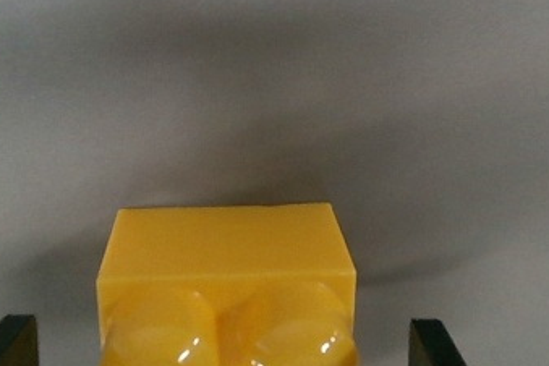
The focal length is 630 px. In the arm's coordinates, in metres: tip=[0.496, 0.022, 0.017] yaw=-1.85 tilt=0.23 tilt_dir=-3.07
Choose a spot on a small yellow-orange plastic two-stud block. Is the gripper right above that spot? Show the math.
Small yellow-orange plastic two-stud block: at (225, 310)
Going straight down, the gripper lands at: (226, 331)
Offset right in the picture ≈ 0.000 m
Offset up in the picture ≈ 0.014 m
Picture right, in the arm's axes = (cos(yaw), sin(yaw)) = (cos(-1.85), sin(-1.85)) = (-0.276, -0.961)
Picture up, in the arm's axes = (-sin(yaw), cos(yaw)) = (0.961, -0.276)
Move = offset right × picture right + offset up × picture up = 0.000 × (-0.276, -0.961) + 0.014 × (0.961, -0.276) = (0.013, -0.004) m
Goal = tip + move = (0.496, 0.022) + (0.013, -0.004) = (0.509, 0.018) m
Length of the move = √(0.013² + (-0.004)²) = 0.014 m
Lined up (within 0.02 m)? 0.014 < 0.02, so yes
